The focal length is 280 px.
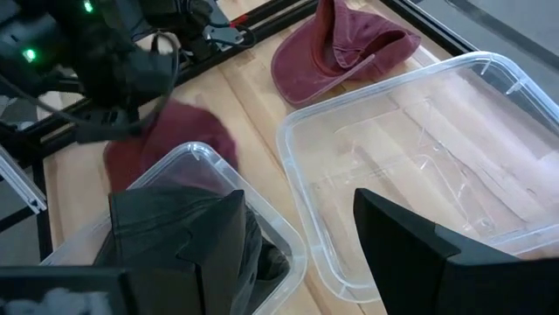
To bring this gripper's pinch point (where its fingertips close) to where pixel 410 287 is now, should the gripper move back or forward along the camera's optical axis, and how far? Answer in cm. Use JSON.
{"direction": "back", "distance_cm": 3.8}

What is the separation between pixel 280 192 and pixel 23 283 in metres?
0.391

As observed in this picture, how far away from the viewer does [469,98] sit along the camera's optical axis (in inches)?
17.32

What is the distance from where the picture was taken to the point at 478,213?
0.364 m

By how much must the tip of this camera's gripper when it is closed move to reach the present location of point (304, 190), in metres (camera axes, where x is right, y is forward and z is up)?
(0.014, 0.157, -0.012)

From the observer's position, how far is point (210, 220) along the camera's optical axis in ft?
0.261

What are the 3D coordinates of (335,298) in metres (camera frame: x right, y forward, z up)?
(0.071, 0.348, -0.174)

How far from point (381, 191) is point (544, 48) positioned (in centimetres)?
177.5

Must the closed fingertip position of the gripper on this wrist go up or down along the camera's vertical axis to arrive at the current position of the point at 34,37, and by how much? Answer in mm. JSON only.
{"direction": "up", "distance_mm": 119}

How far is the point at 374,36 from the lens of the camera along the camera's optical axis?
49.4 cm

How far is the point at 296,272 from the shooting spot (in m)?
0.234

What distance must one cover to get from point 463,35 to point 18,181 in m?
2.019

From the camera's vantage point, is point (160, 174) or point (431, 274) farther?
point (160, 174)

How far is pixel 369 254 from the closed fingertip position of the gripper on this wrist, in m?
0.028

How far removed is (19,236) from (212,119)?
36.3 cm

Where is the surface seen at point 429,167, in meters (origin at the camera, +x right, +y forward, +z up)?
(0.214, 0.401, -0.015)

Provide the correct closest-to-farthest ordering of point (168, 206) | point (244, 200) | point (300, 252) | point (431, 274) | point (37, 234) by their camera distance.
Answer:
point (431, 274), point (244, 200), point (300, 252), point (168, 206), point (37, 234)

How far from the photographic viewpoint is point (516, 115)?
416 mm

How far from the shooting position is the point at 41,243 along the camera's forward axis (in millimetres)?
445

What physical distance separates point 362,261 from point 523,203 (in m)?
0.219

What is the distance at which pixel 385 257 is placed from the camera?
82 millimetres

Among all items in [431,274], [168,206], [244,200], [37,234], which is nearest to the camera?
[431,274]

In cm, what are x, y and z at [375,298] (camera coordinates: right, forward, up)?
(8.1, 23.6, -11.8)

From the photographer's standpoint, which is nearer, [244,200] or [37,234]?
[244,200]

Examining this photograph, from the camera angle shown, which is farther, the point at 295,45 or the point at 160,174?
the point at 295,45

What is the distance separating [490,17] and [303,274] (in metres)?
2.064

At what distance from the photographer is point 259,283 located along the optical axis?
246 millimetres
